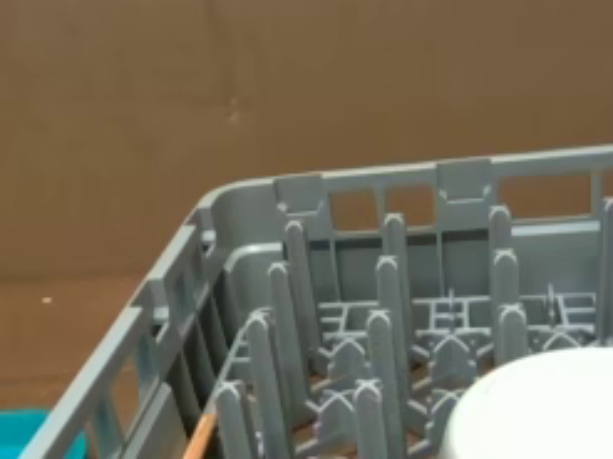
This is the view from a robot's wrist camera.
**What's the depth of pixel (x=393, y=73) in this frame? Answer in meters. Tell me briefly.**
The distance from the camera to pixel (x=393, y=73) is 0.583 meters.

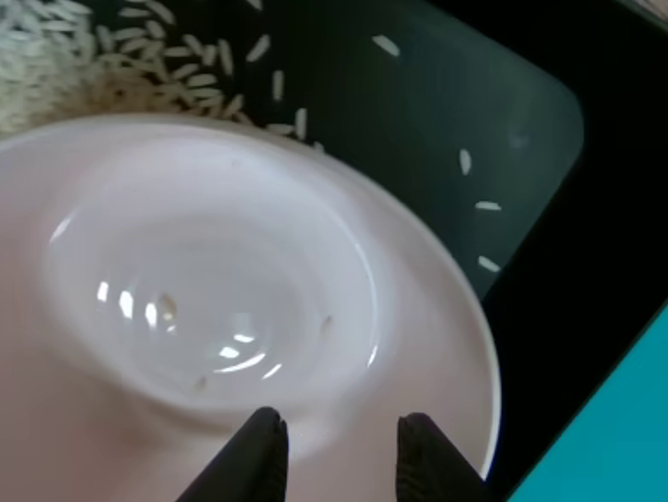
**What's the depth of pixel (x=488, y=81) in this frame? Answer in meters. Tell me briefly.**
The distance from the camera to pixel (x=488, y=81) is 0.125 meters.

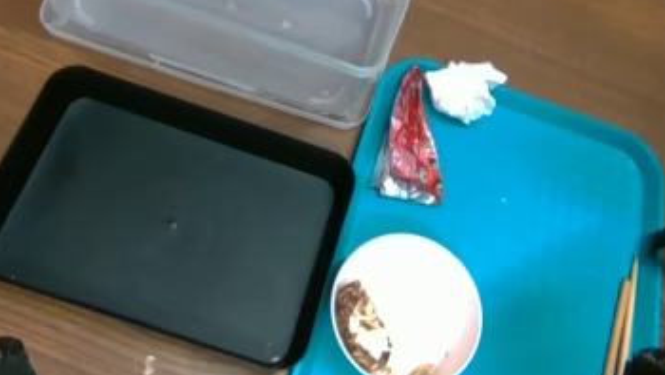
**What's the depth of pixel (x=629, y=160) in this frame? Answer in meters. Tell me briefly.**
The distance from the camera to pixel (x=629, y=160) is 0.630 meters.

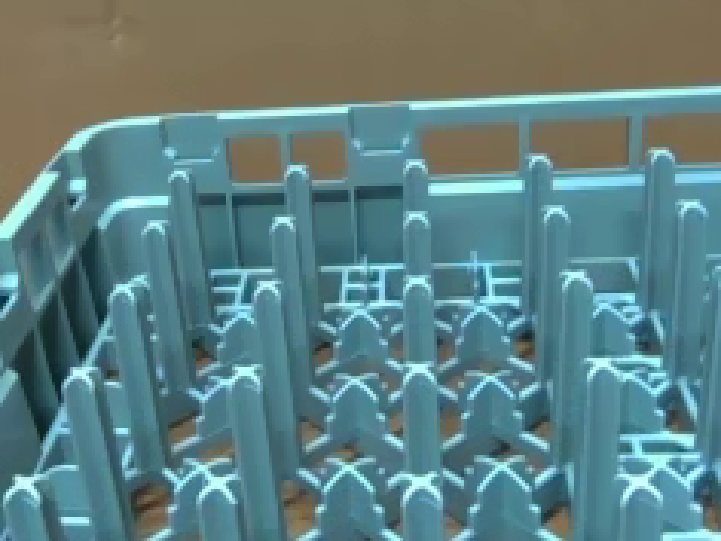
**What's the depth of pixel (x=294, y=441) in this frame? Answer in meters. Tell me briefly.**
The distance from the camera to pixel (x=294, y=441) is 0.370 meters.

